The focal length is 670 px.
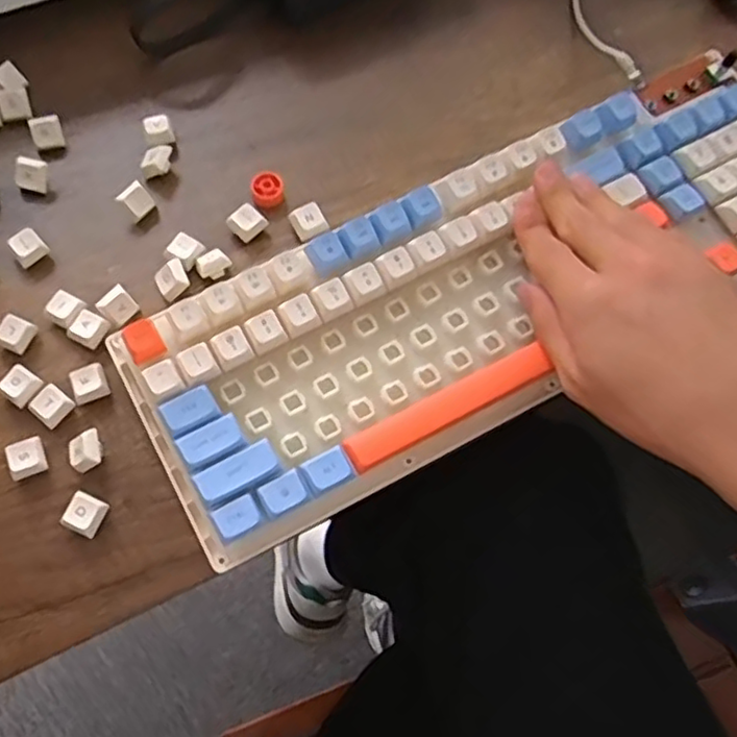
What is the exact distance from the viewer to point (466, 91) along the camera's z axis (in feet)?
1.45

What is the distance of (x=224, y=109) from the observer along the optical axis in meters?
0.42

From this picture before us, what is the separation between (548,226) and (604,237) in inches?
1.31

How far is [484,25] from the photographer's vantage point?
1.510 feet

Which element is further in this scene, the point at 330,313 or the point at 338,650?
the point at 338,650

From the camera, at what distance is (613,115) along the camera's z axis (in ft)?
1.29

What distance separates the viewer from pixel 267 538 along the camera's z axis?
12.76 inches

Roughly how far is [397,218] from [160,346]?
0.14 m

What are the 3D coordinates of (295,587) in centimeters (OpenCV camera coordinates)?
(-8.8, 25.2, 75.6)

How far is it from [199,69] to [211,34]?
24mm

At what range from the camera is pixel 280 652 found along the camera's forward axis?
3.229ft

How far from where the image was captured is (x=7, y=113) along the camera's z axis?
39.0 cm

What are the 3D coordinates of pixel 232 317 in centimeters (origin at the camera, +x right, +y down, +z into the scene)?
(-7.1, -2.6, 33.5)

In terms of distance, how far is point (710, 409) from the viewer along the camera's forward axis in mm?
277

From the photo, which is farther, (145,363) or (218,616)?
(218,616)

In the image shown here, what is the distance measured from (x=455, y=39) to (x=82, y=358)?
31.5cm

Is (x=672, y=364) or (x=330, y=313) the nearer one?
(x=672, y=364)

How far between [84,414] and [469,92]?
310 millimetres

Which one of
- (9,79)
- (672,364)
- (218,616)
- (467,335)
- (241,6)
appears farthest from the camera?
(218,616)

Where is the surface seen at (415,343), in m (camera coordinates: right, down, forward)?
(0.021, -0.012, 0.350)

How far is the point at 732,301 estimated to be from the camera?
297mm

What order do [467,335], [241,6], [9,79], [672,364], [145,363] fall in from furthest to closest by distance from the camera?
1. [241,6]
2. [9,79]
3. [467,335]
4. [145,363]
5. [672,364]

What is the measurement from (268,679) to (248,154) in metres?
0.82
